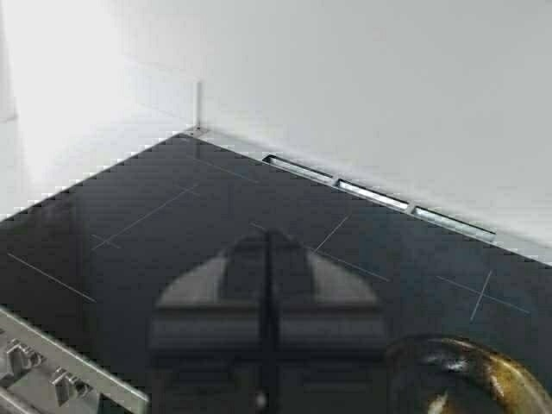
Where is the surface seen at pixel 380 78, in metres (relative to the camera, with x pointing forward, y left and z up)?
(0.830, -0.146, 0.209)

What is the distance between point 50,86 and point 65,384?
63.9cm

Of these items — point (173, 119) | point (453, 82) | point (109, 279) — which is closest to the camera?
point (109, 279)

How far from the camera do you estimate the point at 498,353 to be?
0.62 m

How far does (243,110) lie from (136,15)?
0.23m

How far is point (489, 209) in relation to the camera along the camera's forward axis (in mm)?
866

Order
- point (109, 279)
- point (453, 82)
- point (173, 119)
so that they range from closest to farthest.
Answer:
point (109, 279)
point (453, 82)
point (173, 119)

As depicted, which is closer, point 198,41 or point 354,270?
point 354,270

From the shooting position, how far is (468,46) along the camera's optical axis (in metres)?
0.76

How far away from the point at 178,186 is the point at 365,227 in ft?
0.90

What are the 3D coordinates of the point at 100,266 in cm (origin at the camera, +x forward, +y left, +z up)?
(67.3, 20.8, -5.1)

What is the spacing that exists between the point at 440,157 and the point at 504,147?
0.295 ft

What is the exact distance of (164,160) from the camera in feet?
2.91

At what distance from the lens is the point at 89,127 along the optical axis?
3.442 ft

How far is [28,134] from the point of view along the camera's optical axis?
38.39 inches

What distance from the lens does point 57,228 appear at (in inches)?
28.28

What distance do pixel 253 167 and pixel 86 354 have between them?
1.406ft

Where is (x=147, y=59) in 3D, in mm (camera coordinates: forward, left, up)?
(962, 219, 273)

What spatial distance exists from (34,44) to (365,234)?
0.69 metres

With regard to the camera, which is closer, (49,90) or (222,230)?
(222,230)

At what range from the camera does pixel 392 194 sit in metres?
0.91

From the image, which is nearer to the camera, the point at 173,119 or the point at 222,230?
the point at 222,230

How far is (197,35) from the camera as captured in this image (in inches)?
35.69
